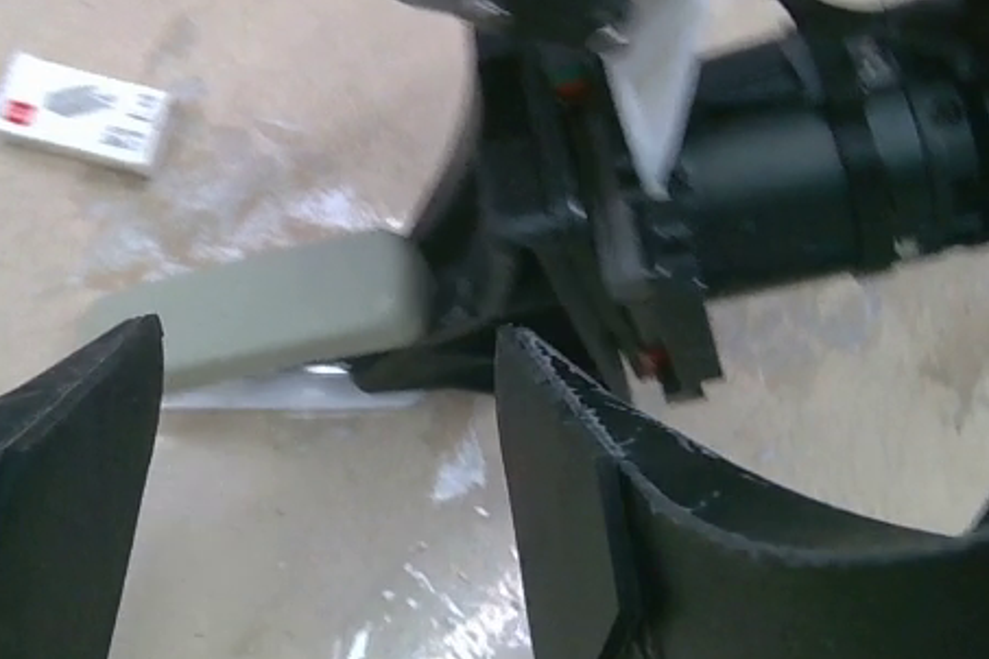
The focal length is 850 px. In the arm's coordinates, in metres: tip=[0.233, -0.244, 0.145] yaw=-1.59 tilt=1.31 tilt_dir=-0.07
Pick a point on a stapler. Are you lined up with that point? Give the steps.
Stapler: pixel (284, 313)
Where the gripper would land if lowered vertically: (267, 475)
Gap right in the picture ≈ -0.003 m
Gap up in the picture ≈ 0.029 m
Picture right, in the arm's axes = (cos(yaw), sin(yaw)) = (cos(-1.59), sin(-1.59)) = (-0.019, -1.000)
Picture up, in the arm's axes = (-sin(yaw), cos(yaw)) = (1.000, -0.019)
Move = gap right × picture right + gap up × picture up = -0.003 × (-0.019, -1.000) + 0.029 × (1.000, -0.019) = (0.029, 0.002) m
New position = tip + move = (0.233, -0.244) + (0.029, 0.002) = (0.262, -0.242) m
Length of the move = √(0.029² + 0.002²) = 0.029 m
Lined up (within 0.02 m)? 0.029 ≥ 0.02, so no
